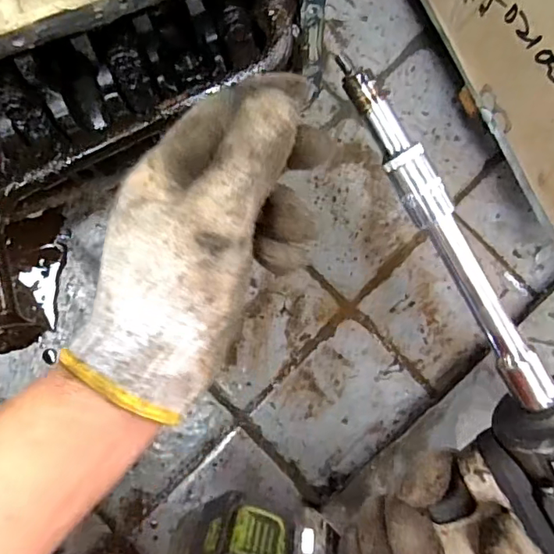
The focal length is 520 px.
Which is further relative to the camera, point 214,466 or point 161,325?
point 214,466

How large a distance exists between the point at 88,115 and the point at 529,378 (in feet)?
1.09

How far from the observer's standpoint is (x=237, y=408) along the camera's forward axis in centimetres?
52.9

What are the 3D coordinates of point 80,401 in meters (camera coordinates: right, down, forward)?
(-0.080, 0.050, 0.217)

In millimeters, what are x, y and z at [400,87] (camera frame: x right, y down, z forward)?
(138, -212, 567)

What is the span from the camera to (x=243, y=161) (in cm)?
21.9

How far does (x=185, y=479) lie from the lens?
0.52 meters

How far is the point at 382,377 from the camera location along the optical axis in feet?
1.75

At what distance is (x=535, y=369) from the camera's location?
0.856 feet

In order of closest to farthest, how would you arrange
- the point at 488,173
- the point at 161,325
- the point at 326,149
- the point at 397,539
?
the point at 161,325 < the point at 326,149 < the point at 397,539 < the point at 488,173

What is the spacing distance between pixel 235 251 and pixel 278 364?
1.082 ft

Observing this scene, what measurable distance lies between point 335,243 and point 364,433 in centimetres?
19.4

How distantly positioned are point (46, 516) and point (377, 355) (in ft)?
1.21

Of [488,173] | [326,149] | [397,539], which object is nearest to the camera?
[326,149]

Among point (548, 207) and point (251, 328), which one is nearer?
point (548, 207)

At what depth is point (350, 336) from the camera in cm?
53.8

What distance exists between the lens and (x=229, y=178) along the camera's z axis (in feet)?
0.72

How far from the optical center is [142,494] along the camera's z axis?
51.5 cm

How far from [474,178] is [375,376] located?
9.41 inches

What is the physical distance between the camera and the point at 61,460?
8.58 inches

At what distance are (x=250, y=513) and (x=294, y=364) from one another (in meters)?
0.21

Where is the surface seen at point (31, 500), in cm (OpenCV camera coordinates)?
(-9.9, 9.0, 21.7)

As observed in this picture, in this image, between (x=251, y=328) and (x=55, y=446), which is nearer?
(x=55, y=446)
